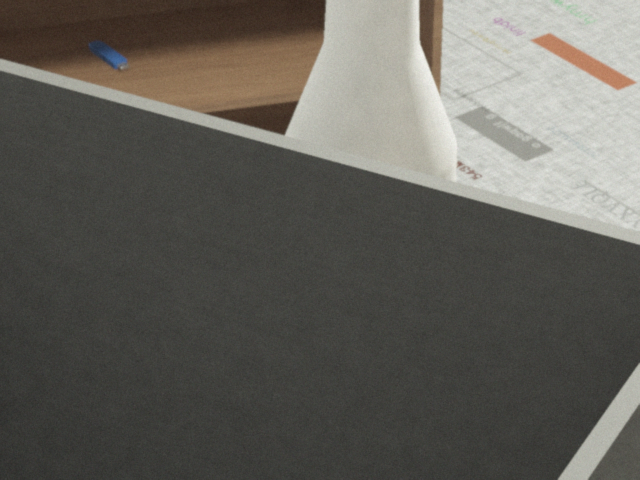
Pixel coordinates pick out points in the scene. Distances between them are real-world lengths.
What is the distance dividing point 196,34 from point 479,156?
0.514 meters

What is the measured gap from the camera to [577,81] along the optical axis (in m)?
2.468

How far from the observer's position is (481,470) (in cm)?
67.1

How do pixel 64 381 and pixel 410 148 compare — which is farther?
pixel 410 148

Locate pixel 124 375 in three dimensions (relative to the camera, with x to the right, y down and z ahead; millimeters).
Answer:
(-60, 42, 721)

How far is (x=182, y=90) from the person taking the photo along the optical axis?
1824mm

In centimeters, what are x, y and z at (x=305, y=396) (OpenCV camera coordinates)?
(-0.4, 4.6, 68.9)

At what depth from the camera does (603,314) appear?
0.623 m

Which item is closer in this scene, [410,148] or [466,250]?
[466,250]

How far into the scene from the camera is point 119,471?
29.29 inches

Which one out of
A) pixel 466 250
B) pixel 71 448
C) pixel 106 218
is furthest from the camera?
pixel 71 448

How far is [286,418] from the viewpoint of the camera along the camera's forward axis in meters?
0.697

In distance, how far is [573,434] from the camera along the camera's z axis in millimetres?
648

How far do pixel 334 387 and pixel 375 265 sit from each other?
4.8 cm

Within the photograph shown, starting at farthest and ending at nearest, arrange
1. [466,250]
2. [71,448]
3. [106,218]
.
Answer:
[71,448], [106,218], [466,250]

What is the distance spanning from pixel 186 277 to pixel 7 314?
0.074 metres

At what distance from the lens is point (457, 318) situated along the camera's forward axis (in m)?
0.647

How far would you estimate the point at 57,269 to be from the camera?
713 millimetres

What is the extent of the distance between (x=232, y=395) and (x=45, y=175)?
0.283ft

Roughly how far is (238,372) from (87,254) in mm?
58

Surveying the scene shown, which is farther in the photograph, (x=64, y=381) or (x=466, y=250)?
(x=64, y=381)

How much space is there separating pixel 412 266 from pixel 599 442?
12.2 centimetres

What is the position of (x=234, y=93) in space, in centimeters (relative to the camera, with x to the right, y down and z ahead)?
(-6.6, -11.4, 182.1)
